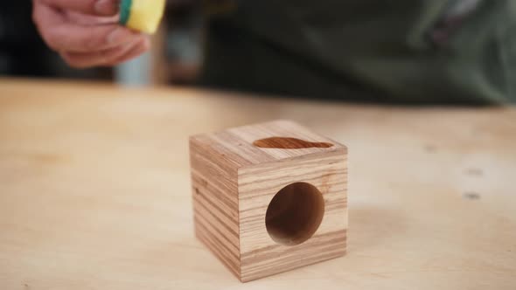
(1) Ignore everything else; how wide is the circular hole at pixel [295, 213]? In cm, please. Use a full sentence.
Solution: The width of the circular hole at pixel [295, 213] is 5.2 centimeters.
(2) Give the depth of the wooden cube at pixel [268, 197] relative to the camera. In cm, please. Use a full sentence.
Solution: Measured from the camera, the wooden cube at pixel [268, 197] is 65.1 centimeters away.
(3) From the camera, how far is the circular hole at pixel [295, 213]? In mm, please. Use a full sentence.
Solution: Along the camera's viewing axis, the circular hole at pixel [295, 213] is 715 millimeters out.
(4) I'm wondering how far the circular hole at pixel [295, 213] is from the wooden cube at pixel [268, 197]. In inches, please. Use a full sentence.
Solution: The distance of the wooden cube at pixel [268, 197] from the circular hole at pixel [295, 213] is about 2.7 inches.
